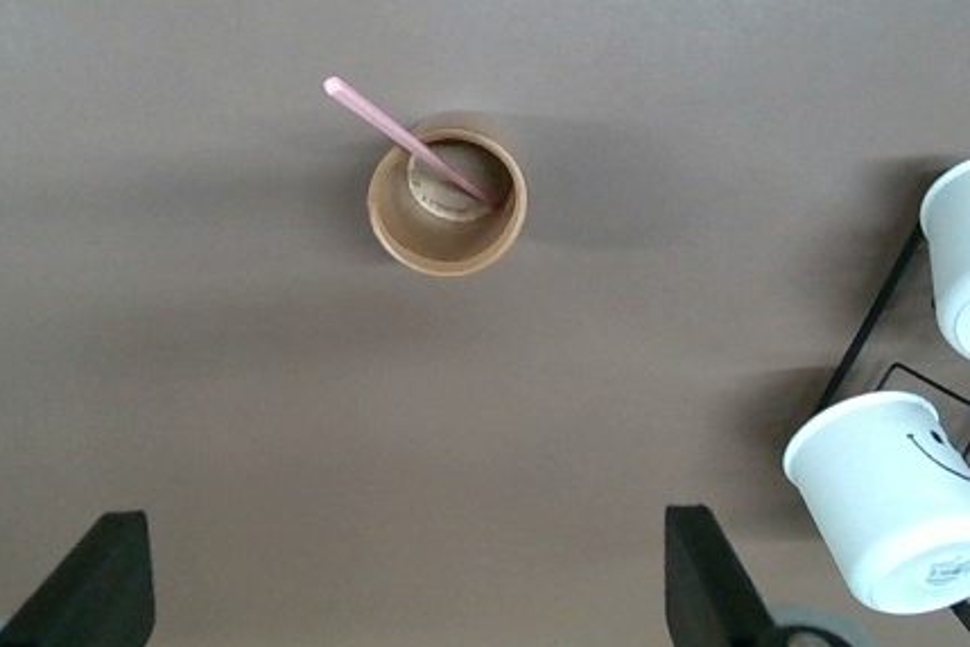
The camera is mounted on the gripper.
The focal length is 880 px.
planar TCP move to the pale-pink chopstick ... left by 0.6 in; up by 2.3 in
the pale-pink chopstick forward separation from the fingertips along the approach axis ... 11.1 in
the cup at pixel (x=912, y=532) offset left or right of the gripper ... right by 9.2 in
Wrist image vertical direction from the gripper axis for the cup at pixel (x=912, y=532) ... down
